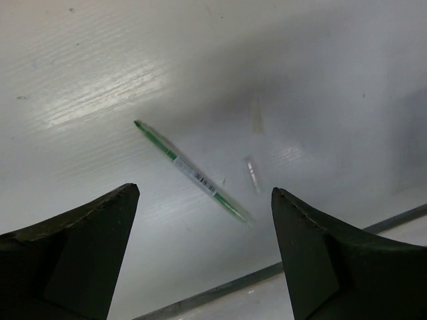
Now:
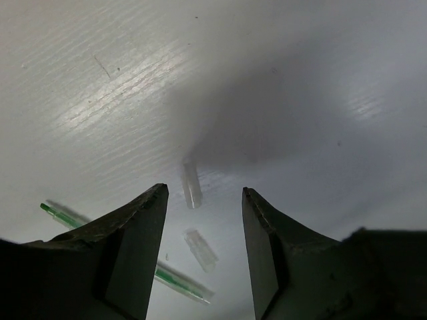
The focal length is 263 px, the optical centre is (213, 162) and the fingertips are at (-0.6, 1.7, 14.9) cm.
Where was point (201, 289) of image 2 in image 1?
[247, 213]
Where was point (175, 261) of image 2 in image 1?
[230, 185]
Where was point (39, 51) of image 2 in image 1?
out of view
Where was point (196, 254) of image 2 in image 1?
[250, 179]
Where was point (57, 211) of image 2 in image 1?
[145, 129]
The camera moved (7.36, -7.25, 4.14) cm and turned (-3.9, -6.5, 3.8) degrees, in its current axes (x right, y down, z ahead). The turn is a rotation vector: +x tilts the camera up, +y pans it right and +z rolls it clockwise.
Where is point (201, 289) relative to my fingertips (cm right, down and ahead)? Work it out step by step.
Same point in image 1: (247, 213)
Lens distortion: small
With the camera's turn undone = (247, 213) rotated by (3.9, 6.5, -3.8) degrees = (280, 192)
Shift in y = 192 − 289 = -97 px
Pixels from centre = 192 − 162 = 30 px
Depth = (focal length × move down − pixels from centre × move ahead) ÷ shift = (263 × (-7.25) − 30 × 4.14) ÷ (-97) = (-1906.75 − 124.2) ÷ (-97) = -2030.95 ÷ (-97) = 20.9 cm
Right of the camera = (x − centre x) × depth ÷ focal length = (201 − 213) × 20.9 ÷ 263 = -1.0 cm
Down from the camera = (y − centre y) × depth ÷ focal length = (289 − 162) × 20.9 ÷ 263 = 10.1 cm
Offset = (right, down, depth) − fingertips = (-1.0, 10.1, 20.9) − (-0.6, 1.7, 14.9) = (-0.4, 8.4, 6.0) cm
Would the fingertips close on that exact spot? no
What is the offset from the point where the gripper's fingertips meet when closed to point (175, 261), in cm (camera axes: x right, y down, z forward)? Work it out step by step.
Same point in image 1: (230, 185)
Lens distortion: small
With the camera's turn undone = (230, 185) rotated by (3.9, 6.5, -3.8) degrees = (261, 165)
Shift in y = 165 − 261 = -96 px
Pixels from centre = 165 − 162 = 3 px
Depth = (focal length × move down − pixels from centre × move ahead) ÷ shift = (263 × (-7.25) − 3 × 4.14) ÷ (-96) = (-1906.75 − 12.42) ÷ (-96) = -1919.17 ÷ (-96) = 20.0 cm
Right of the camera = (x − centre x) × depth ÷ focal length = (175 − 213) × 20.0 ÷ 263 = -2.9 cm
Down from the camera = (y − centre y) × depth ÷ focal length = (261 − 162) × 20.0 ÷ 263 = 7.5 cm
Offset = (right, down, depth) − fingertips = (-2.9, 7.5, 20.0) − (-0.6, 1.7, 14.9) = (-2.3, 5.8, 5.1) cm
Would the fingertips close on that exact spot? no
